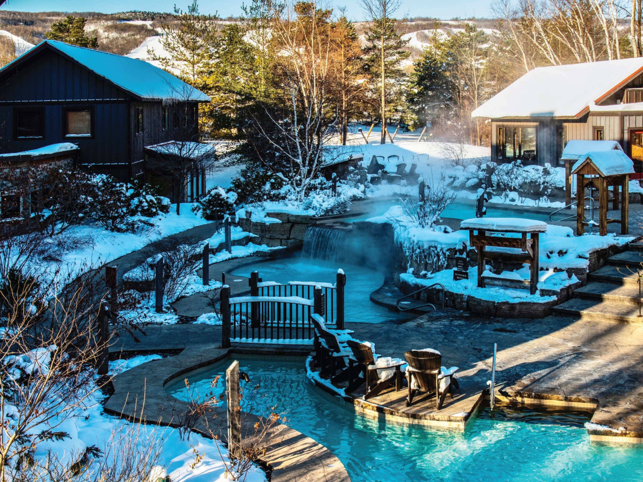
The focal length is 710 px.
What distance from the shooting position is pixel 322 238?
2332 cm

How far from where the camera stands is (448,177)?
33.0 metres

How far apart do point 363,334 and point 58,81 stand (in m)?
21.9

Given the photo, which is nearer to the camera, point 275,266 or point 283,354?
point 283,354

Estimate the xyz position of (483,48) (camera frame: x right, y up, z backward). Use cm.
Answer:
(1483, 1765, -6416)

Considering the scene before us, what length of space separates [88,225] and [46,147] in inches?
189

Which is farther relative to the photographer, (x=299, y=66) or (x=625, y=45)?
(x=625, y=45)

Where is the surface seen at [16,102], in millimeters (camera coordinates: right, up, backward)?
(-12744, 5794, -29965)

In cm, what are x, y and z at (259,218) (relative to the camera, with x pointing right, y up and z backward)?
(-220, 82, -2526)

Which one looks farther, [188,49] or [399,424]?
[188,49]

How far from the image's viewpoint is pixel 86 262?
19.1 meters

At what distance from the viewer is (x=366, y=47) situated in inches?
2195

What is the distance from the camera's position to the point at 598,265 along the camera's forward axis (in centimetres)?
1590

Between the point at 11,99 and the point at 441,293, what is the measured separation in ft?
73.7

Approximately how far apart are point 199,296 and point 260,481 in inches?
410

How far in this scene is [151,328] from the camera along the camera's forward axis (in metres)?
14.3

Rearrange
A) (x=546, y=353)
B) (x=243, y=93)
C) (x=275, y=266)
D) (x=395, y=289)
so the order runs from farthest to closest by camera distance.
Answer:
(x=243, y=93) > (x=275, y=266) > (x=395, y=289) > (x=546, y=353)

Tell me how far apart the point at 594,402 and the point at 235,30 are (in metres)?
46.2

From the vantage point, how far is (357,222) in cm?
2318

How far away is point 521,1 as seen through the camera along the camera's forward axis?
43695mm

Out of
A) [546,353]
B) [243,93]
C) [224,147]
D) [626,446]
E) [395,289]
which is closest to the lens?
[626,446]

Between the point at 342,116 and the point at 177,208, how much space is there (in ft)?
69.2

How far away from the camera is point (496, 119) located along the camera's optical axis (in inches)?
1289
